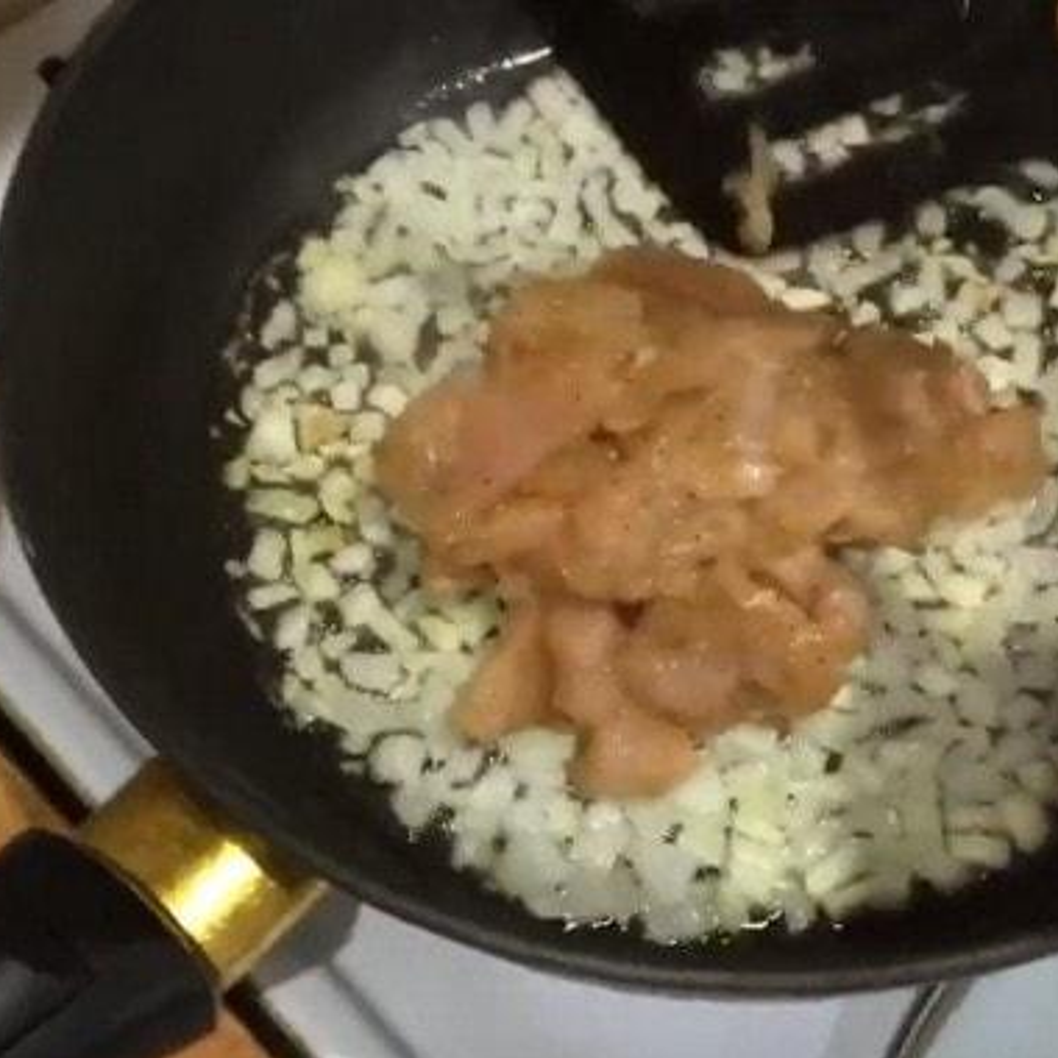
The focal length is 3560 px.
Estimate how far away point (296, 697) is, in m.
0.644
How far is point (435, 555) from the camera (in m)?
0.640
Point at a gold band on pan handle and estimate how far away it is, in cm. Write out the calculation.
Position in the image: (201, 870)
Opposite edges: (112, 797), (279, 936)
Span in the image = sqrt((279 - 112)^2 + (936 - 797)^2) = 217 px
True span ≈ 3.4 cm
Depth = focal length * true span / span in the image = 3560 * 3.4 / 217 = 55.8 cm
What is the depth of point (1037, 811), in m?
0.642
